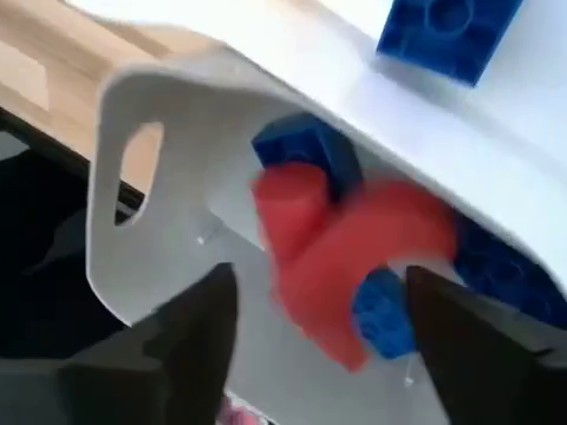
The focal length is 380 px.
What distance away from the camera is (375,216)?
0.139 m

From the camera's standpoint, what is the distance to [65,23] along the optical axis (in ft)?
0.664

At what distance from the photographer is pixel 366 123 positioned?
10.3cm

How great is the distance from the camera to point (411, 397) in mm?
205

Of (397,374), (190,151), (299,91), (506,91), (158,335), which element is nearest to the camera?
(158,335)

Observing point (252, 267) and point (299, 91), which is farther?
point (252, 267)

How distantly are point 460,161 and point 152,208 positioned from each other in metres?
0.138

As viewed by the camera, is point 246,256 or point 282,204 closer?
point 282,204

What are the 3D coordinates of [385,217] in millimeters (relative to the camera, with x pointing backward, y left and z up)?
(-139, -37, -2)

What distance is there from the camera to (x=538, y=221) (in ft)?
0.342

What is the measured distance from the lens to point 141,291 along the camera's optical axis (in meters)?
0.183

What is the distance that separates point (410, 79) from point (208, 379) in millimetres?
104

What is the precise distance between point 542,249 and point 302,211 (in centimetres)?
7.4

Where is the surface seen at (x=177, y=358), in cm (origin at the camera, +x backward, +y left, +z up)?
(-6.3, 1.7, -2.4)

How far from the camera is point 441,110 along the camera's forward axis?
0.390ft

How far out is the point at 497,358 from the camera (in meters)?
0.066

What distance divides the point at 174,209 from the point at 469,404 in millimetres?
161

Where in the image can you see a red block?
(307, 236)
